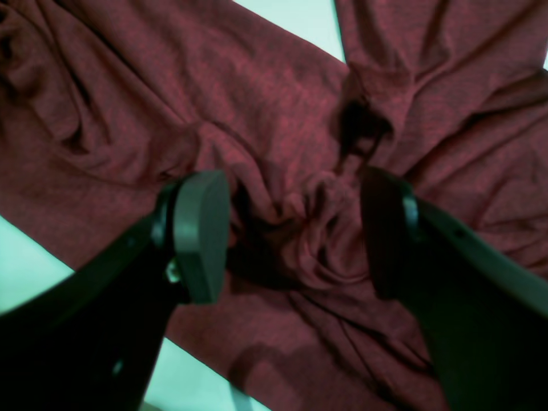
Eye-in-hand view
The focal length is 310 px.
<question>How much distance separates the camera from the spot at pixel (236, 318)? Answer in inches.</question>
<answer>6.6</answer>
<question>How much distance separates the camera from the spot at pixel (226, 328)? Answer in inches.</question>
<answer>6.6</answer>
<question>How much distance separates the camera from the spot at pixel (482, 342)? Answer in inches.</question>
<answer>2.4</answer>
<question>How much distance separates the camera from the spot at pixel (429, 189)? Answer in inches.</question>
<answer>6.2</answer>
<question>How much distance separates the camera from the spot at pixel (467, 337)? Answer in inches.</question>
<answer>2.5</answer>
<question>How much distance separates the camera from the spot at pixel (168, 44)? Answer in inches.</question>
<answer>6.6</answer>
